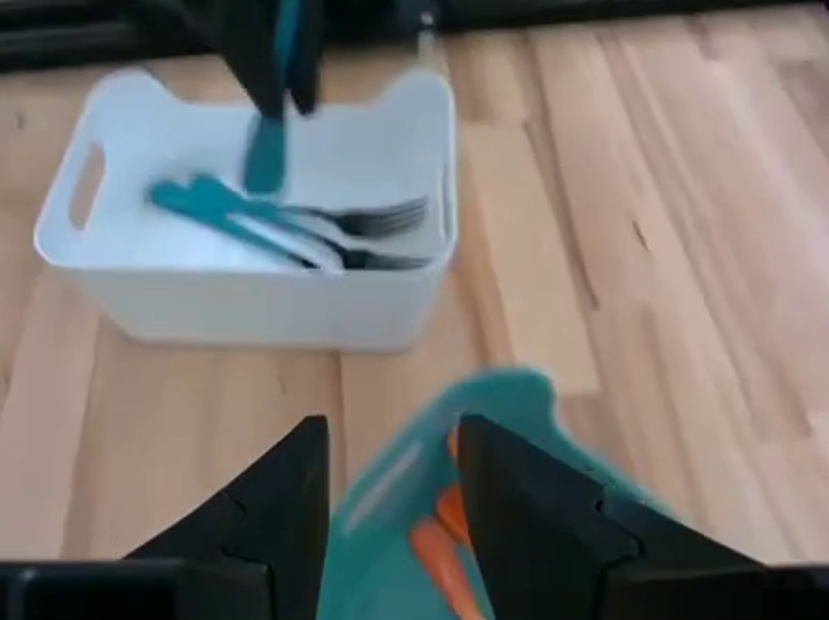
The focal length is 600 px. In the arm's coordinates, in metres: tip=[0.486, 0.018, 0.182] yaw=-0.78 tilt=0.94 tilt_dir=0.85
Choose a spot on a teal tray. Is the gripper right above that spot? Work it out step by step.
Teal tray: at (384, 615)
Going straight down, the gripper lands at: (398, 601)
Error right in the image ≈ -0.006 m
Error up in the image ≈ -0.005 m
Image right, in the arm's axes = (cos(yaw), sin(yaw)) = (cos(-0.78), sin(-0.78)) = (0.711, -0.703)
Image up, in the arm's axes = (-sin(yaw), cos(yaw)) = (0.703, 0.711)
Move = error right × image right + error up × image up = -0.006 × (0.711, -0.703) + (-0.005) × (0.703, 0.711) = (-0.008, 0.001) m
Goal = tip + move = (0.486, 0.018) + (-0.008, 0.001) = (0.478, 0.019) m
Distance to move = √((-0.008)² + 0.001²) = 0.008 m
Lined up (within 0.02 m)? 0.008 < 0.02, so yes
